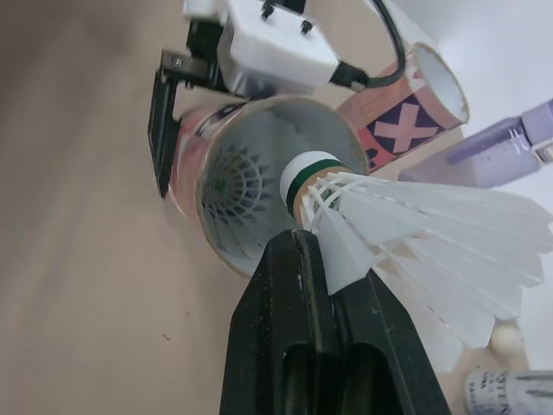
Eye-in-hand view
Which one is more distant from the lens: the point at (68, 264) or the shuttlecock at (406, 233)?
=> Looks like the point at (68, 264).
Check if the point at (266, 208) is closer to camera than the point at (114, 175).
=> Yep.
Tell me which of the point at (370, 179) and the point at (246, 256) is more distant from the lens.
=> Farther: the point at (246, 256)
